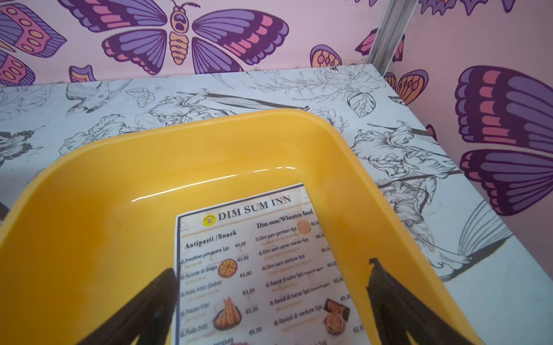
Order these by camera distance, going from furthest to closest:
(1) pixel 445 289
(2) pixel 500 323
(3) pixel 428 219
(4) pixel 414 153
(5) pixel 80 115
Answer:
(5) pixel 80 115 → (4) pixel 414 153 → (3) pixel 428 219 → (2) pixel 500 323 → (1) pixel 445 289

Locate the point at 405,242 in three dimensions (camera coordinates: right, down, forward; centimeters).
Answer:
(8.4, 4.3, 12.2)

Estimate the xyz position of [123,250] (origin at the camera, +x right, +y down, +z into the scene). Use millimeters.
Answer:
(-134, 68, 175)

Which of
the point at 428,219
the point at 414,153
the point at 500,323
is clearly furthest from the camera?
the point at 414,153

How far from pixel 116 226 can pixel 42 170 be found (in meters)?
0.164

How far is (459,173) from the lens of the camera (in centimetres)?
23.4

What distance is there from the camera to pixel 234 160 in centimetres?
21.7

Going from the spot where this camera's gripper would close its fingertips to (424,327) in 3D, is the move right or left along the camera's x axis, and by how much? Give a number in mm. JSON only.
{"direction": "right", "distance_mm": 48}

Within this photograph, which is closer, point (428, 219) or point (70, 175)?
point (70, 175)

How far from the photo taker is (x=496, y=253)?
0.181 metres

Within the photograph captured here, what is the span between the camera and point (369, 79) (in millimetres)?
363

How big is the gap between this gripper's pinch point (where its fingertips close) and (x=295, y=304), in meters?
0.083

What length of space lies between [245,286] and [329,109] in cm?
26.1

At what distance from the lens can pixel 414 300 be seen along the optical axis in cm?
7.1

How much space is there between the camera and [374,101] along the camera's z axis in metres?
0.324

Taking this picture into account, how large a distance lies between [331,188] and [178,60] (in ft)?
1.253

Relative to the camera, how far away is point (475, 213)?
20.4 cm

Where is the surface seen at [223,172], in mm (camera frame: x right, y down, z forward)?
(-55, 3, 222)

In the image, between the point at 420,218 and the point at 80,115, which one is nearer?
the point at 420,218

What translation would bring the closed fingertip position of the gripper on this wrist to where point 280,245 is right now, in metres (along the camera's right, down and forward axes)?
(0.008, 0.017, 0.089)

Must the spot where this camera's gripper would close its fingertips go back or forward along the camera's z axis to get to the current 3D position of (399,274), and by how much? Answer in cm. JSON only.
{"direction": "forward", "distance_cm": 3.2}

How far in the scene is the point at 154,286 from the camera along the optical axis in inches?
3.14

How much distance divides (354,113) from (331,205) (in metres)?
0.173

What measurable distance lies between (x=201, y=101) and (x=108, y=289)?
26.0 cm

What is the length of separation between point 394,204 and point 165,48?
17.60 inches

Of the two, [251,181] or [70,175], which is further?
[251,181]

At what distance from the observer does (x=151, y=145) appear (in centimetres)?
17.7
